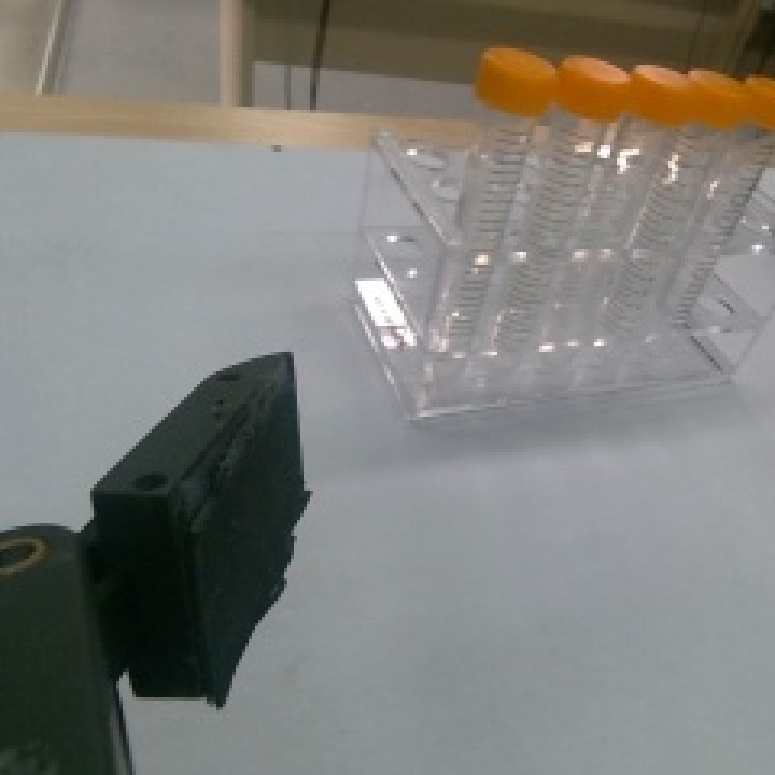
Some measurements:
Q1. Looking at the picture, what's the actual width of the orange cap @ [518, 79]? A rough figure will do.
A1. 2 centimetres

